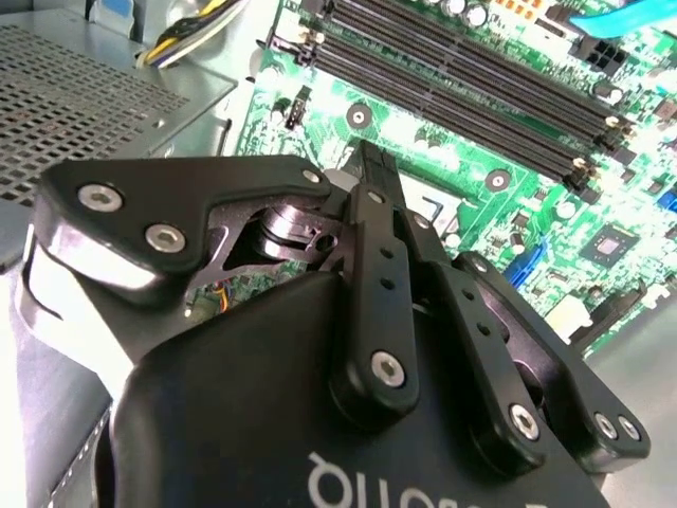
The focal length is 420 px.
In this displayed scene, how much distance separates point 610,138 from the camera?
177 millimetres

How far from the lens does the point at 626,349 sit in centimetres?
26.0

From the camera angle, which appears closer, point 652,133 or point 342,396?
point 342,396

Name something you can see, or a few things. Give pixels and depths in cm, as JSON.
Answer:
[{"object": "board", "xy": [476, 115], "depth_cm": 18.6}]

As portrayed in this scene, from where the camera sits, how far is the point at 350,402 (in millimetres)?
68

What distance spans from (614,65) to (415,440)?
0.168 metres

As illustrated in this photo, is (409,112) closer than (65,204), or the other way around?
(65,204)

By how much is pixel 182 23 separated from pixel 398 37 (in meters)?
0.087

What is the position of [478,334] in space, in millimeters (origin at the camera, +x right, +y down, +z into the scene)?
(31, 18, 91)

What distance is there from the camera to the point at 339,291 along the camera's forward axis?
0.310ft

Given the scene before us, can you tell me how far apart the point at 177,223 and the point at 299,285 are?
28mm

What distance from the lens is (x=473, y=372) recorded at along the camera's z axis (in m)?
0.082

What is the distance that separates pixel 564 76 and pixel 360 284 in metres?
0.150

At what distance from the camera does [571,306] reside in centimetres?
23.5

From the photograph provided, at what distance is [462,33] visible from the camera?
0.561 feet

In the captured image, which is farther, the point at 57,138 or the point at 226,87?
the point at 226,87

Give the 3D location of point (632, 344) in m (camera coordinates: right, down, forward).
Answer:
(0.183, 0.057, 0.257)

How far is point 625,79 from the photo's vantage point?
6.84 inches
